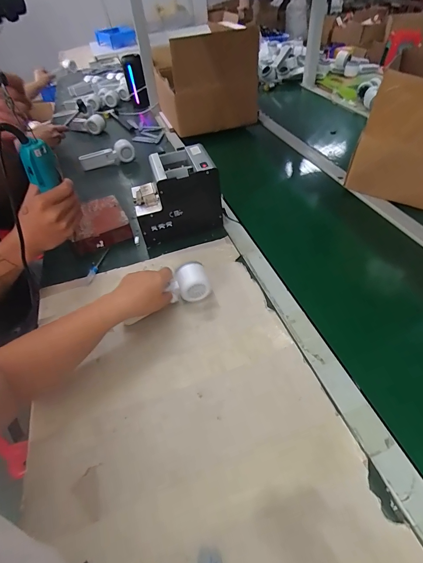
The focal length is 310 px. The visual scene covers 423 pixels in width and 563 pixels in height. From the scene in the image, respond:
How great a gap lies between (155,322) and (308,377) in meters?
0.264

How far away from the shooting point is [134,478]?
38.8 centimetres

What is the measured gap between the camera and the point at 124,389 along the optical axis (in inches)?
18.38

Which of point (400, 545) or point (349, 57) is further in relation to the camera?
point (349, 57)

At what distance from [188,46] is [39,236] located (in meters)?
0.674

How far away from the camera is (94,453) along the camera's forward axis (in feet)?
1.328

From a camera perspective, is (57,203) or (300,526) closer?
(300,526)

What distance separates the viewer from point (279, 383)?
45.0 centimetres

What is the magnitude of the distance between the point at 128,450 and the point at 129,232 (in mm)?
454

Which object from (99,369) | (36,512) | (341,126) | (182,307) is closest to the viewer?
(36,512)

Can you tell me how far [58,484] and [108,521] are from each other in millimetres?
77

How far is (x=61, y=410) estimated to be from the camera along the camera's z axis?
0.450 meters

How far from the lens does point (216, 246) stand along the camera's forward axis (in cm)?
67.0

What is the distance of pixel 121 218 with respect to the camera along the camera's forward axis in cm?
71.2

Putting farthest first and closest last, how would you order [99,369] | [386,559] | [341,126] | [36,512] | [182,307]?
[341,126], [182,307], [99,369], [36,512], [386,559]

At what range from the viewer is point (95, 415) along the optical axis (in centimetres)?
44.1

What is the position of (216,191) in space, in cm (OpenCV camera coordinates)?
(1.0, -18.8, 65.0)

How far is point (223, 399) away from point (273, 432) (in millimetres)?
80

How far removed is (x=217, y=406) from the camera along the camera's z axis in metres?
0.441

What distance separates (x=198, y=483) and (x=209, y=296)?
28.6 centimetres

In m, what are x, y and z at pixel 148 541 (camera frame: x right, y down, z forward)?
(-0.069, 0.285, 0.341)

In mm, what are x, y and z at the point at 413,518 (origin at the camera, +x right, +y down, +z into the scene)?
(215, 253, 332)
